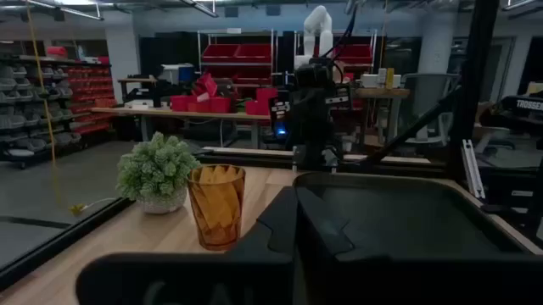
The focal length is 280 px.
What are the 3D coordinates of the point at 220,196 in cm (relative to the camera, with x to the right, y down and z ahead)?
(-7.5, 5.9, 38.8)

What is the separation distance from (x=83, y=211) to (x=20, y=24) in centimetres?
378.2

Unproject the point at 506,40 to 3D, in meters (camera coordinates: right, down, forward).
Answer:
(3.704, -1.827, 4.313)

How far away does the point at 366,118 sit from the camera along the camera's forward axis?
318.9 cm

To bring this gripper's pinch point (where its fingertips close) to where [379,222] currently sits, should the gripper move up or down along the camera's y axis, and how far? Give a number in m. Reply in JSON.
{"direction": "down", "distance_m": 0.103}

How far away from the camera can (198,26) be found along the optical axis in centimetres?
496.5

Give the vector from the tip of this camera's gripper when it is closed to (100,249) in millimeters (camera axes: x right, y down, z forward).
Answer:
(-269, 123, 298)

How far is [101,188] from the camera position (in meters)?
2.780

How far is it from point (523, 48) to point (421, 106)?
3.251m

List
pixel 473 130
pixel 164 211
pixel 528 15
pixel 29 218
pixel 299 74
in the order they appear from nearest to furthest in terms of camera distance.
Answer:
pixel 164 211 < pixel 299 74 < pixel 473 130 < pixel 29 218 < pixel 528 15

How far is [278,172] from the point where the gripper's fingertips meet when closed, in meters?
0.640

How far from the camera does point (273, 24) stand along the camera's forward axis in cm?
483.3

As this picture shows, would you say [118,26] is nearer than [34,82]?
No

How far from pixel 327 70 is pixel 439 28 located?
5.156 meters

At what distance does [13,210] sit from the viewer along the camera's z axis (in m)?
2.363

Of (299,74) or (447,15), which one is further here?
(447,15)

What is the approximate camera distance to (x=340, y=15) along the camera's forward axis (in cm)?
468.1

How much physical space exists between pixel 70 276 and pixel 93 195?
8.945 feet

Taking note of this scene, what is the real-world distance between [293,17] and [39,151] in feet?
14.127

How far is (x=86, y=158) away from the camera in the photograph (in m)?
3.746

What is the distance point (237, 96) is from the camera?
102.07 inches

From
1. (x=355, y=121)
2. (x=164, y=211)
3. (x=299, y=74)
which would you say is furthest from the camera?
(x=355, y=121)

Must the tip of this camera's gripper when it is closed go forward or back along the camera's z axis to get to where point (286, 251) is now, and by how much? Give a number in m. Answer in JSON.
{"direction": "back", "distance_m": 0.049}

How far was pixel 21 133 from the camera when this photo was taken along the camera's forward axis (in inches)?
133.92

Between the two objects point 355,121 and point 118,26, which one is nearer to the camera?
point 355,121

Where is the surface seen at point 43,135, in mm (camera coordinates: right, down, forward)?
(-3059, -256, 3615)

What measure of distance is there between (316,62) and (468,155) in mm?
460
